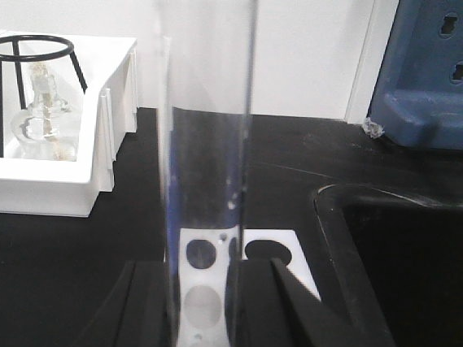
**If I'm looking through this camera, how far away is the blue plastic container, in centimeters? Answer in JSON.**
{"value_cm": 51.8}

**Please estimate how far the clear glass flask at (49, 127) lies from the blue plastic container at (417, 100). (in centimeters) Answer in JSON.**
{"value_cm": 44.5}

